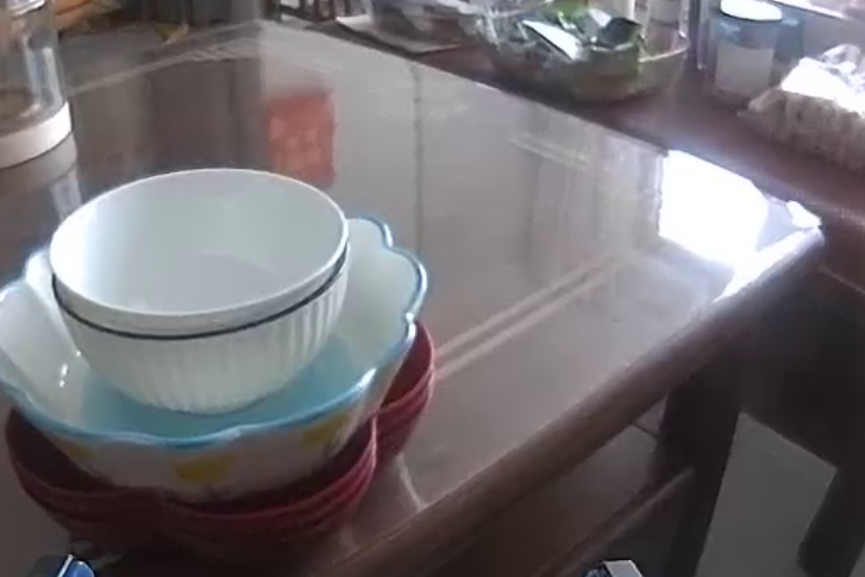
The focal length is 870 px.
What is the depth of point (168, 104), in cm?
77.9
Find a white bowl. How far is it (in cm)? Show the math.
Pixel: (185, 249)
Endpoints: (52, 272), (347, 230)
Size in the image = √((347 − 52)² + (272 − 230)²) = 298 px
Real size ≈ 11.1 cm
Distance = focal length × real size / size in the image = 870 × 11.1 / 298 = 32.4 cm
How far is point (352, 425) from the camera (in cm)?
30.0
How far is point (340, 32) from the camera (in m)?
1.171
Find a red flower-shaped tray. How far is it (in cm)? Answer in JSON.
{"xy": [263, 527], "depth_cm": 29.0}
